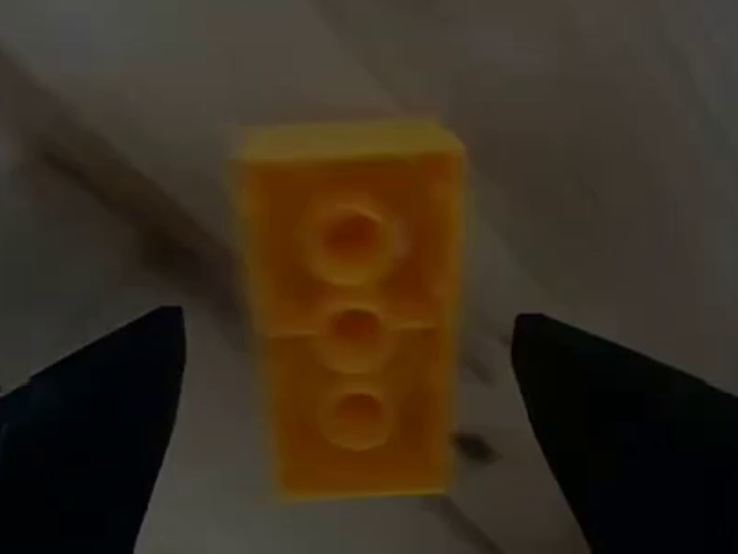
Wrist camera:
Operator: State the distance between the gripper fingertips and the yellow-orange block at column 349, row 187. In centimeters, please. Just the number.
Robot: 3
